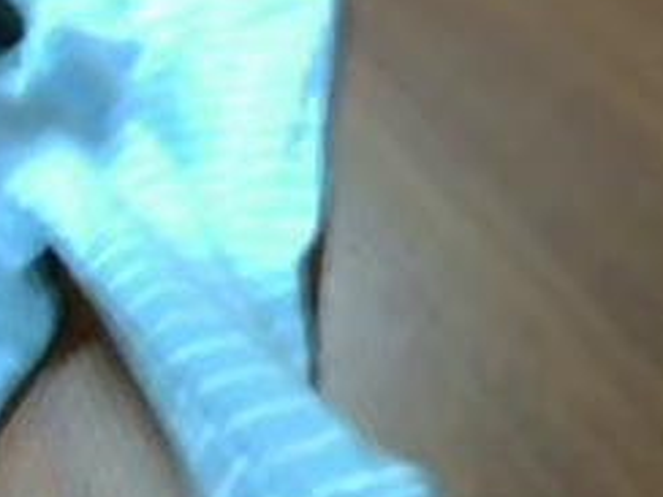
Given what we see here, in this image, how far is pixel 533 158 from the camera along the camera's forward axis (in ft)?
0.850

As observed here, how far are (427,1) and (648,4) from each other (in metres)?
0.078

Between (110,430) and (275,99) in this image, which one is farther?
(275,99)

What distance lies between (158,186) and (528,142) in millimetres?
109

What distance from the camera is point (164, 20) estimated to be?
32.1 centimetres

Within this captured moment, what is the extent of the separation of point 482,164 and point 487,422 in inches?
3.48

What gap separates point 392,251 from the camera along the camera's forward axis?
24.0cm

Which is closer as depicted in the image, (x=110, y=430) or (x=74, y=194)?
(x=110, y=430)

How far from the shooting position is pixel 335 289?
23.3 cm

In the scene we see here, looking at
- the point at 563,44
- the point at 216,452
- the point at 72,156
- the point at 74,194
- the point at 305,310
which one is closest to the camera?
the point at 216,452

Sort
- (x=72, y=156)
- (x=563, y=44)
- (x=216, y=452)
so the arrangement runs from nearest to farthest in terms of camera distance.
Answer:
(x=216, y=452)
(x=72, y=156)
(x=563, y=44)

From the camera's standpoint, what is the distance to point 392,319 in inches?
8.86

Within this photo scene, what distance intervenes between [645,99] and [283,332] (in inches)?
5.53

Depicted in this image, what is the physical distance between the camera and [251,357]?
0.208m

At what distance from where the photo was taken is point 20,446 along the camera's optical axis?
0.212m

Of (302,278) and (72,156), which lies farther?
(72,156)

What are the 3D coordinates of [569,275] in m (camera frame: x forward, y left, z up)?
(0.228, -0.063, -0.007)

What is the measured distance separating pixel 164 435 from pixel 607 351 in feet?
0.354

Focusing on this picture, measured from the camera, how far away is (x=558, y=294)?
22.4 centimetres

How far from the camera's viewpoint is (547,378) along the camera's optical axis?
0.681ft

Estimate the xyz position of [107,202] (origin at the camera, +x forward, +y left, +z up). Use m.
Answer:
(0.251, 0.059, 0.012)

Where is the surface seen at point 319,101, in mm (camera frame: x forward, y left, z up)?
(282, 3, 45)
